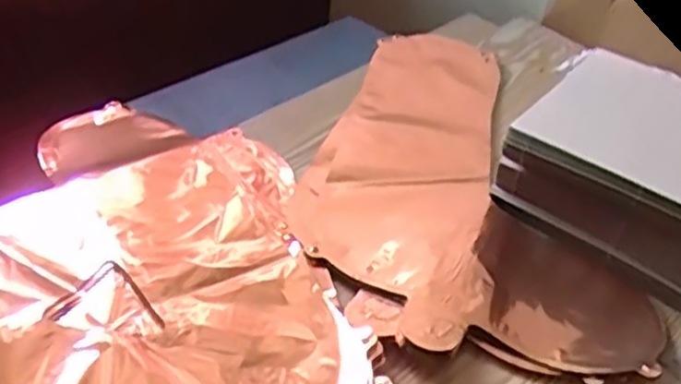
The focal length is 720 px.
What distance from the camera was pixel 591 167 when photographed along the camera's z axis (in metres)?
0.538

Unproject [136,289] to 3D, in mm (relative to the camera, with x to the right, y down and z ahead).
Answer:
(-135, 64, 479)

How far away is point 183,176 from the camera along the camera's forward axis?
1.925 feet

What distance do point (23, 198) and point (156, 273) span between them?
13.6cm

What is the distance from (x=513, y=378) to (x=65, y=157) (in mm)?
401

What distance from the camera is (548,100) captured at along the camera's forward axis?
58.5cm

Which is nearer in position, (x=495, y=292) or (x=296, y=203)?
(x=495, y=292)

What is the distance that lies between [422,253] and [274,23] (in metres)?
0.780

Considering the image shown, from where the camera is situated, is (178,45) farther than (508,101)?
Yes

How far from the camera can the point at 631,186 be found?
1.709ft

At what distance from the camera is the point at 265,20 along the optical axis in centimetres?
119.9

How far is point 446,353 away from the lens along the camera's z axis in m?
0.451

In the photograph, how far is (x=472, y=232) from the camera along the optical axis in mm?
556

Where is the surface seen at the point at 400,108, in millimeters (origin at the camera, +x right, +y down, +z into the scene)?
(58, -81, 705)

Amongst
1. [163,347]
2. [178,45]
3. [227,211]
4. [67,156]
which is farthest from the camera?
[178,45]

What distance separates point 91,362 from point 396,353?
0.184 m

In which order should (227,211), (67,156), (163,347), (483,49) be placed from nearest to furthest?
(163,347) < (227,211) < (67,156) < (483,49)

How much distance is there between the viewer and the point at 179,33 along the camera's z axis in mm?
1153

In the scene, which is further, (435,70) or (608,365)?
(435,70)

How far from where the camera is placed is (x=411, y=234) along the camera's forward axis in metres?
0.537

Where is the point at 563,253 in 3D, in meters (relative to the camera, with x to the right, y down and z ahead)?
(0.171, 0.047, 0.556)

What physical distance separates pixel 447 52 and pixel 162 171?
1.186 ft

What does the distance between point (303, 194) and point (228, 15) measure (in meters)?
0.663
